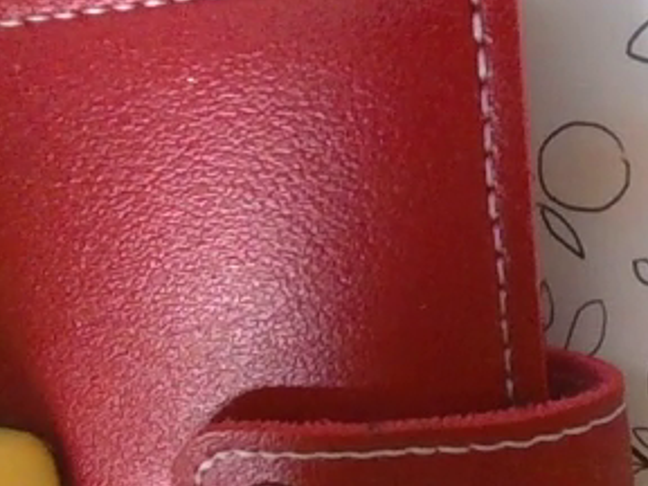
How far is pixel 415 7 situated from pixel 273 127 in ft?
0.053

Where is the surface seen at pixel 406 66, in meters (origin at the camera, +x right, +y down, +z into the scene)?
(0.007, -0.014, 0.073)

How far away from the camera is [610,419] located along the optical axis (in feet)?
0.251

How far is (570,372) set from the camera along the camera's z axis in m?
0.083

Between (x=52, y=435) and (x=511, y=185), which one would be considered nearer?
(x=511, y=185)

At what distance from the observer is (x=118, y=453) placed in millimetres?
96

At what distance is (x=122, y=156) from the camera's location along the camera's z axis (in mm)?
84

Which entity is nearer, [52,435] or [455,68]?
[455,68]

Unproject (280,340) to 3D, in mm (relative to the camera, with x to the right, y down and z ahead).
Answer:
(-4, 9, 84)

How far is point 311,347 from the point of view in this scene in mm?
83

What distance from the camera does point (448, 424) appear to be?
7.6 centimetres

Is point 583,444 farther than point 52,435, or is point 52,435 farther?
point 52,435

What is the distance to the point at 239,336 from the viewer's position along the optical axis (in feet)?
0.281

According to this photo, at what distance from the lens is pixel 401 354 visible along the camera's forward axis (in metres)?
0.081

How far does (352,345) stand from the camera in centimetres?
8.2

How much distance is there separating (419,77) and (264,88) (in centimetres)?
1.4

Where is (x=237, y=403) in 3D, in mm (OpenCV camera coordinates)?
(-8, 16, 88)

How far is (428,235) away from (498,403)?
0.056ft

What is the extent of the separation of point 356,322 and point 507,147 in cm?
2.1

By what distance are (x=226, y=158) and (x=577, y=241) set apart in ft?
0.113
